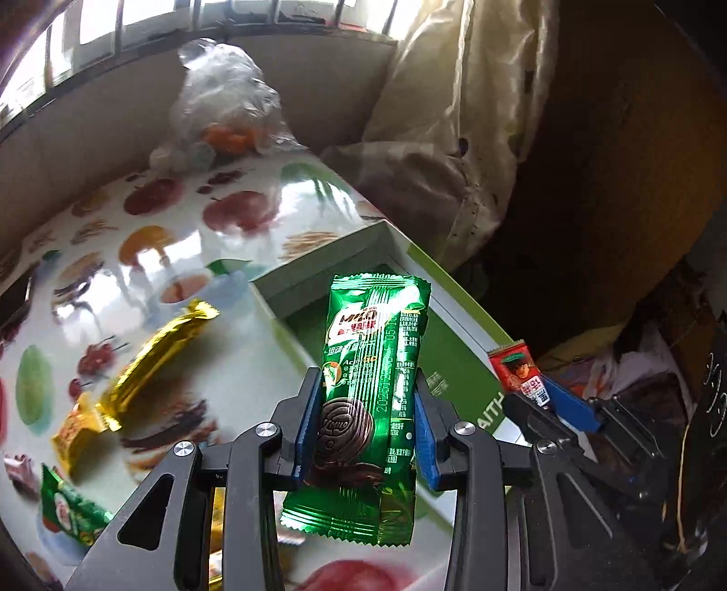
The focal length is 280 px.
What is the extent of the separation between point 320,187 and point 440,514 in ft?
1.236

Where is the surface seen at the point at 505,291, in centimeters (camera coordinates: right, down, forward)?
(46.8, -4.5, 82.7)

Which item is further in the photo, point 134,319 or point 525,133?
point 525,133

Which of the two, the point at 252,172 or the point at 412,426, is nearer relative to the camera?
the point at 412,426

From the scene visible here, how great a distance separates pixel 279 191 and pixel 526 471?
0.359 meters

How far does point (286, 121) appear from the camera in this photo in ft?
1.530

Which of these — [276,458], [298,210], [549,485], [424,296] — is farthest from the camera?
[298,210]

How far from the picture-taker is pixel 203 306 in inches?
7.89

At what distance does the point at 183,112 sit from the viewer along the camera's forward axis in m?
0.245

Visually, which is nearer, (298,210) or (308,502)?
(308,502)

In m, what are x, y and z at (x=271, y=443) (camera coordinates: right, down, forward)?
(-0.027, 0.041, 0.074)

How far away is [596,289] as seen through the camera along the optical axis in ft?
1.987

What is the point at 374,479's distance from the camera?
0.087m

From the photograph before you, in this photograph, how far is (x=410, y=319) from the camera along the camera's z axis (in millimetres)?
120

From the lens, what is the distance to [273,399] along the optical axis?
0.189 m

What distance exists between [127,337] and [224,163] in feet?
0.952

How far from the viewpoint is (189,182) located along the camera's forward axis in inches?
12.15

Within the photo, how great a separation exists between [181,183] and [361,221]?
26.3cm

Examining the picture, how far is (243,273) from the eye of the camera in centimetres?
24.4

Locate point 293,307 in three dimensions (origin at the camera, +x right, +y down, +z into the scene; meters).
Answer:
(-0.057, 0.001, 0.231)

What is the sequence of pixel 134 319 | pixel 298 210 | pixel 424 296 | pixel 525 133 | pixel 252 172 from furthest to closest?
1. pixel 525 133
2. pixel 252 172
3. pixel 298 210
4. pixel 134 319
5. pixel 424 296

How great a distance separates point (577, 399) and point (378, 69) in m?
0.694

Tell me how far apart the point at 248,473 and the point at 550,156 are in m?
0.770
